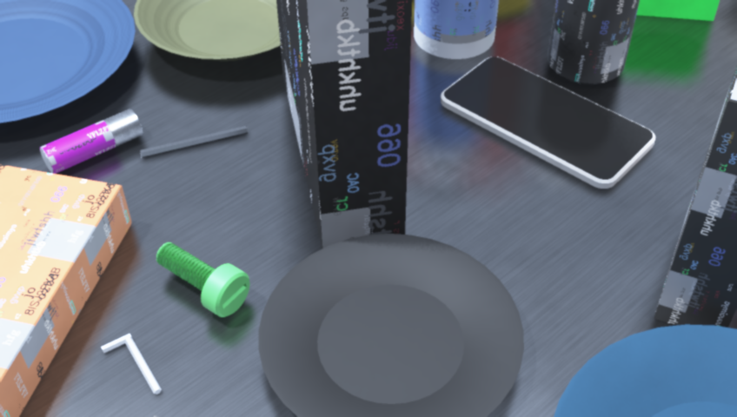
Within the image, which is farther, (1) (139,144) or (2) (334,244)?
(1) (139,144)

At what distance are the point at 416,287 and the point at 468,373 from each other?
72mm

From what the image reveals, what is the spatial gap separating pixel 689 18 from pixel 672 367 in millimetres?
377

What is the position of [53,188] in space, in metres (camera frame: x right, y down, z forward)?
(-0.203, -0.013, 0.599)

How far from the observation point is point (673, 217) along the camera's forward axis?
2.057 feet

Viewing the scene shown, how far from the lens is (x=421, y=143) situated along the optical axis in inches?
26.84

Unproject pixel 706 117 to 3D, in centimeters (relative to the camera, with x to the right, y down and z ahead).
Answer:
(25.4, -6.8, 70.0)

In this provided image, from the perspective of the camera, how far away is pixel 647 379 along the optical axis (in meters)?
0.523

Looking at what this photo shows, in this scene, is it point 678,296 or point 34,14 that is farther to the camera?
point 34,14

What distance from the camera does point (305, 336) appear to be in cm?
55.0

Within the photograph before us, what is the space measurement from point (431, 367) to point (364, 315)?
0.179 feet

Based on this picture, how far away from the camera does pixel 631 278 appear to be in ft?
1.935

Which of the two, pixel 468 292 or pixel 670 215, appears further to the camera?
pixel 670 215

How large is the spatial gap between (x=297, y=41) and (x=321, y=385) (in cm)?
20.4

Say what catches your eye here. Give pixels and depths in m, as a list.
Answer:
- battery [91, 141]: 0.660 m

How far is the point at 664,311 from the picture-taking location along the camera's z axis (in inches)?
21.98

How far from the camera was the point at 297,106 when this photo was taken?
0.635 metres

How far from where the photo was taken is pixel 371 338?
1.815 feet
